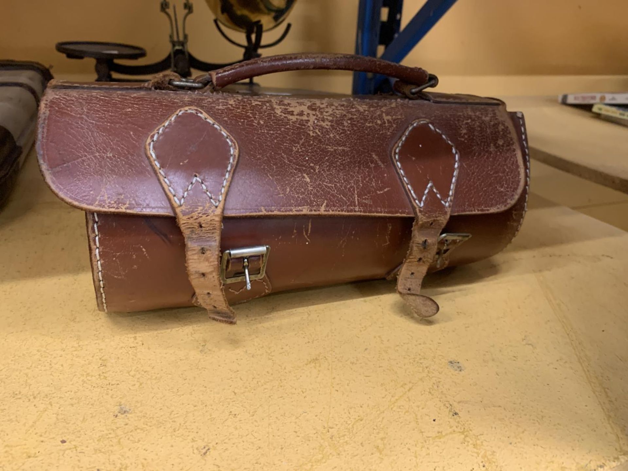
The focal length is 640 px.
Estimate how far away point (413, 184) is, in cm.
47.7
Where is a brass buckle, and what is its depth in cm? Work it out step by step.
Pixel: (245, 264)
Edge pixels: (220, 275), (270, 251)
Size in pixels = sqrt((270 - 220)^2 + (275 - 251)^2) = 55 px
True size: about 3.9 cm
Depth = focal length * true size / size in pixels = 640 * 3.9 / 55 = 45.4 cm
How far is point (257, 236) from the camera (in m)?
0.447
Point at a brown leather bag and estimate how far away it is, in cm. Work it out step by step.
Pixel: (279, 183)
Edge pixels: (49, 183), (527, 183)
Size in pixels = 527 - 49 = 478 px
True size: about 34.2 cm
Depth = focal length * true size / size in pixels = 640 * 34.2 / 478 = 45.8 cm
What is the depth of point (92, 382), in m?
0.421
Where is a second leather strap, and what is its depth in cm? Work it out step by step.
Pixel: (196, 196)
Edge pixels: (185, 107), (215, 318)
Size in pixels = sqrt((215 - 185)^2 + (318 - 107)^2) = 213 px
True size: about 14.3 cm
Depth = focal length * true size / size in pixels = 640 * 14.3 / 213 = 43.0 cm
